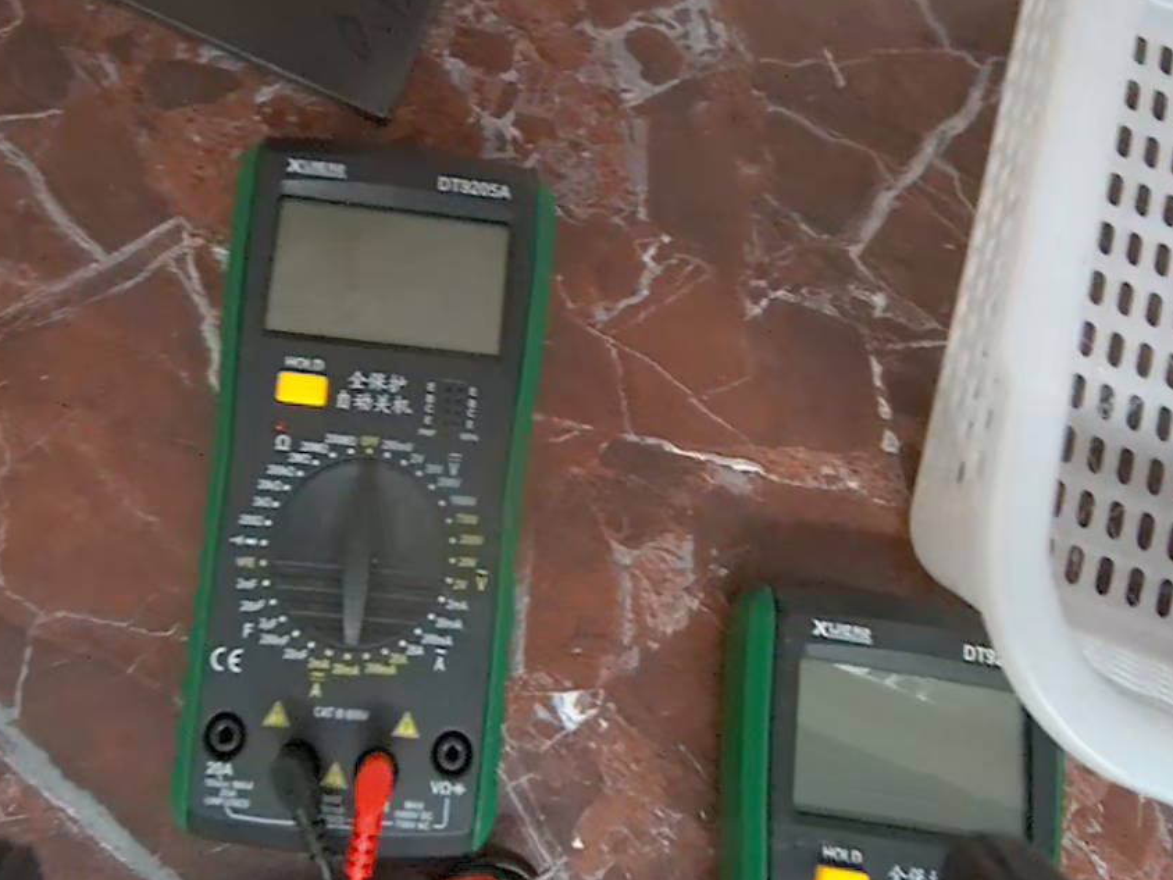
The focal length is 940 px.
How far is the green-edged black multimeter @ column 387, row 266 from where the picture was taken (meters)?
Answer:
0.251m, roughly.
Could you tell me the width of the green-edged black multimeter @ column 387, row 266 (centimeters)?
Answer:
roughly 7.8cm
